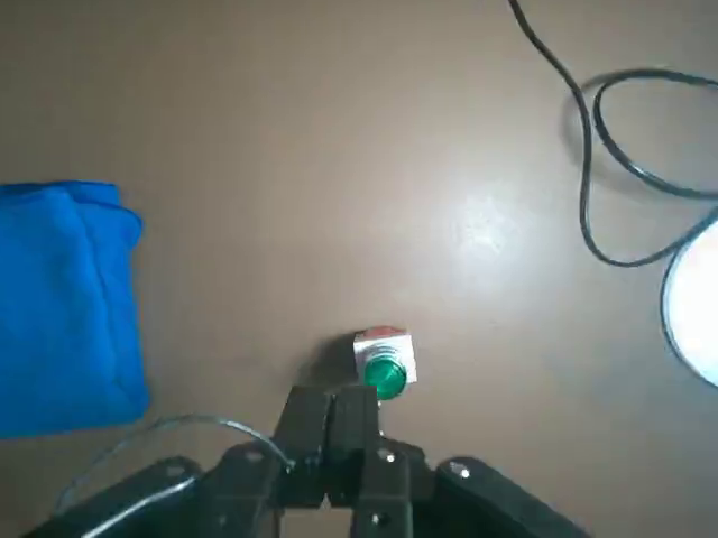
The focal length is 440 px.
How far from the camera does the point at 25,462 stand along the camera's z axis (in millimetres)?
338

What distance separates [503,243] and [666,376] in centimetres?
15.6

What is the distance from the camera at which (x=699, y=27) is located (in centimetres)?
29.1

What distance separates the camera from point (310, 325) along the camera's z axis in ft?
1.051

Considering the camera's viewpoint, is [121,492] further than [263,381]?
No

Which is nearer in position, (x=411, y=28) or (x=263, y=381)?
(x=411, y=28)

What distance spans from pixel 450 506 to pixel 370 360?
6.04 inches

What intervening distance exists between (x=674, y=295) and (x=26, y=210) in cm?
44.8

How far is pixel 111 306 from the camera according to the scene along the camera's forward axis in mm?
301

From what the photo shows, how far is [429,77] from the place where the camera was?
300 mm

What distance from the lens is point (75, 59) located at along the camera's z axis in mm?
307

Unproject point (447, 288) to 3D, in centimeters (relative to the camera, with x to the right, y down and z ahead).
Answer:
(6.1, 1.1, 31.4)

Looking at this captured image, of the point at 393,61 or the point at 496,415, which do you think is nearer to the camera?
the point at 393,61

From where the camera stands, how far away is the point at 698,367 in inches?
12.04

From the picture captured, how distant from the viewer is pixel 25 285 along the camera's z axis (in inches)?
11.66

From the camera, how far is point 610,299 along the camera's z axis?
1.022 feet

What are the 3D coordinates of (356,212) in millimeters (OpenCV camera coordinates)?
(-4, -44, 311)

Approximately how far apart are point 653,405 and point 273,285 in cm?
29.4

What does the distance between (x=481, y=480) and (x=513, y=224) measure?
24.4 centimetres

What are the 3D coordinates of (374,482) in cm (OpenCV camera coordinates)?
(0.2, 4.3, 8.9)

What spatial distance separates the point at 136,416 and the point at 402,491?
29.9 cm
